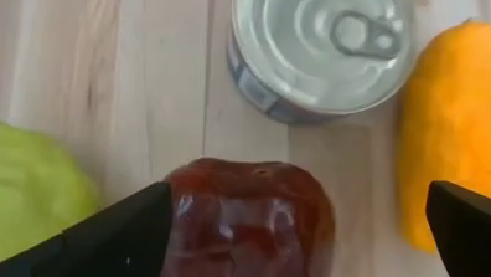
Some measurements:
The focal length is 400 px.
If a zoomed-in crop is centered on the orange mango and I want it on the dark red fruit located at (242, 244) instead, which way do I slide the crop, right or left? left
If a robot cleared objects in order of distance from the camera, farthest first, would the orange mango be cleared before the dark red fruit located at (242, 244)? yes
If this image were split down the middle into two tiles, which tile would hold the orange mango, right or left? right
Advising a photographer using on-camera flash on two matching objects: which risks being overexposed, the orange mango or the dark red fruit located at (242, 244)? the dark red fruit
